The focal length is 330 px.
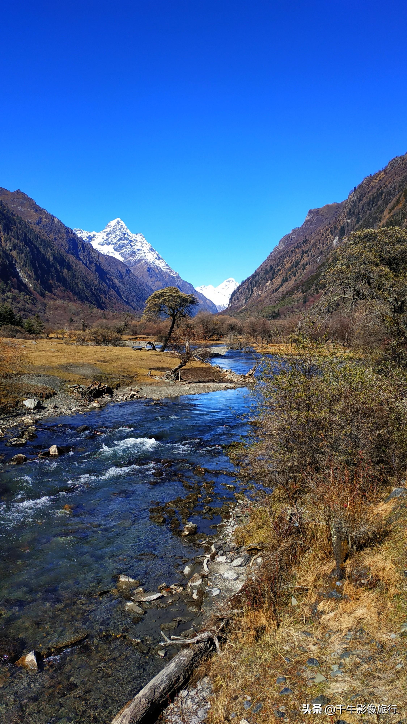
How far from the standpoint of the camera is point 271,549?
783 centimetres

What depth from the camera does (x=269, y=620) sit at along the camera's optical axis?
228 inches

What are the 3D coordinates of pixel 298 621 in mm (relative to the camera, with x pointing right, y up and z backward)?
(1639, -4473, -5633)

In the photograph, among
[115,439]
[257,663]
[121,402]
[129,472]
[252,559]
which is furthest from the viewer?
[121,402]

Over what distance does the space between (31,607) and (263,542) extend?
5.59 meters

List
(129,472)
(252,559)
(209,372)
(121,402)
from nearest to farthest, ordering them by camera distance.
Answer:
(252,559) < (129,472) < (121,402) < (209,372)

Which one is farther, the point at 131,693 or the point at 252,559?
the point at 252,559

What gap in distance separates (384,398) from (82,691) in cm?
876

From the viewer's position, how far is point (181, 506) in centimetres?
1144

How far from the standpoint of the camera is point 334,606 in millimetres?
5590

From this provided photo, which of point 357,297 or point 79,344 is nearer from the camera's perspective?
point 357,297

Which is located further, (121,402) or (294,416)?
(121,402)

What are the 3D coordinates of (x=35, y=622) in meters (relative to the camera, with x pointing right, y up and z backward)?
(-3.45, -5.35, -6.69)

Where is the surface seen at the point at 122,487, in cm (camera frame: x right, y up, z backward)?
(-320, -495, -1287)

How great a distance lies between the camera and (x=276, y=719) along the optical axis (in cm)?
396

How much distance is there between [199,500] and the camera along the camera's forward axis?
1185cm

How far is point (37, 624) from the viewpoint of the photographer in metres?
6.64

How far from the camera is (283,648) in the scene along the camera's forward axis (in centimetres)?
506

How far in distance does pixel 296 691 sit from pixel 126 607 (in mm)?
4187

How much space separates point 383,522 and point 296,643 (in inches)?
123

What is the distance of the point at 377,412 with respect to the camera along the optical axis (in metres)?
8.70

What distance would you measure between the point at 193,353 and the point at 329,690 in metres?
46.1

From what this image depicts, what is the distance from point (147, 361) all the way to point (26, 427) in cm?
2777
